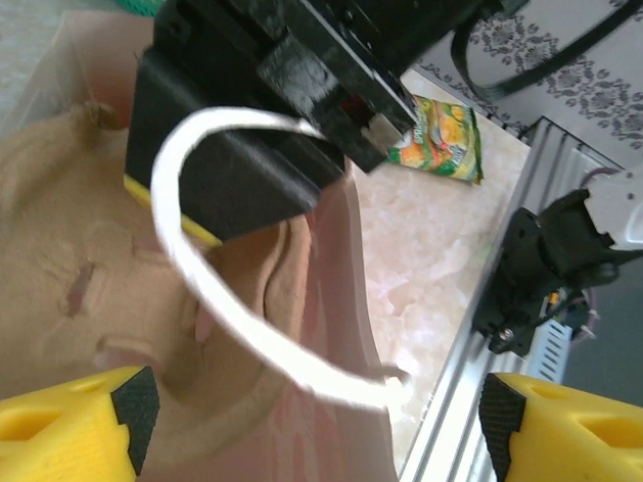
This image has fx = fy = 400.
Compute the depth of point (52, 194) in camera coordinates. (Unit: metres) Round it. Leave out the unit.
0.14

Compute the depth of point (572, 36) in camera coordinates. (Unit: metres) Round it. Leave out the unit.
0.56

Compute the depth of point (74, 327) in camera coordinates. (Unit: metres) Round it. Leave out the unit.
0.13

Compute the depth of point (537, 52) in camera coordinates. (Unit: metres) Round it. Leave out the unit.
0.60

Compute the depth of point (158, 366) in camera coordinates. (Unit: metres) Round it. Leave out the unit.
0.14

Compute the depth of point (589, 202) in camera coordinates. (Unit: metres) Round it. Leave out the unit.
0.37

